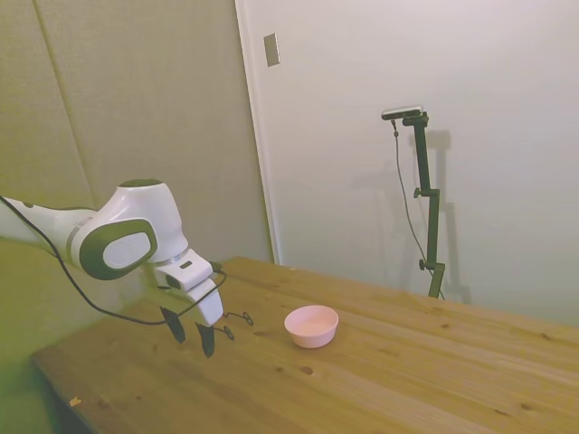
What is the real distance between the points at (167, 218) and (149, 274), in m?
0.106
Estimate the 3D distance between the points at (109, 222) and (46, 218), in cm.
11.9
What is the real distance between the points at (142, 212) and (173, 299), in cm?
18.7
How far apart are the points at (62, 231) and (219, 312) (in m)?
0.278
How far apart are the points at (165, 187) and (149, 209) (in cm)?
4.9
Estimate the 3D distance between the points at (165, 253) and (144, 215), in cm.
7.6
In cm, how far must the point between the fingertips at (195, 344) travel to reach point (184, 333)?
4.2
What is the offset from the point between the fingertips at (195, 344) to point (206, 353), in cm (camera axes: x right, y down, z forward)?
3.1, 0.1, -3.9
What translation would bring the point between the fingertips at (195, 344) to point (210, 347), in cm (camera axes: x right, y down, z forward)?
3.7, -0.7, -3.5
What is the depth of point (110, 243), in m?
0.505
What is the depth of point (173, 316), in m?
0.710
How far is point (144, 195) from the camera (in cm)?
55.5
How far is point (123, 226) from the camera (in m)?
0.522
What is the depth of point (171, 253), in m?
0.597
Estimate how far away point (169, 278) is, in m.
0.589
